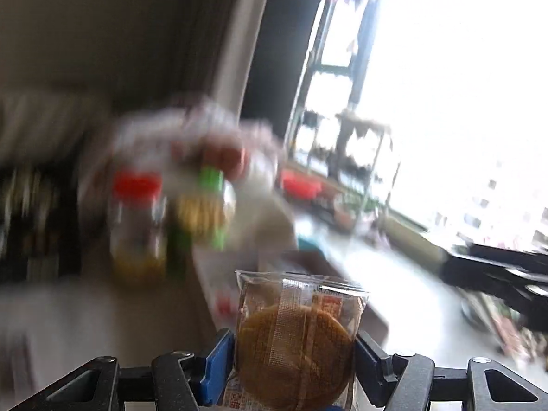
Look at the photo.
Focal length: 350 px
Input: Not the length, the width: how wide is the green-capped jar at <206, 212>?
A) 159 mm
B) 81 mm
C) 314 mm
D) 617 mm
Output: B)
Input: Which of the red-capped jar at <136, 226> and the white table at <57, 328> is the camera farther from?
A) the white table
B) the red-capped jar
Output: B)
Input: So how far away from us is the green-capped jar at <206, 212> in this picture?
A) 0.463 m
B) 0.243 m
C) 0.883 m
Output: A)
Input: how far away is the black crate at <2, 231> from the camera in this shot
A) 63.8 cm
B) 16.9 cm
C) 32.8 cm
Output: C)
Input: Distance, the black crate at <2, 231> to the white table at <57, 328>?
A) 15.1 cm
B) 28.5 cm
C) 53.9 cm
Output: A)
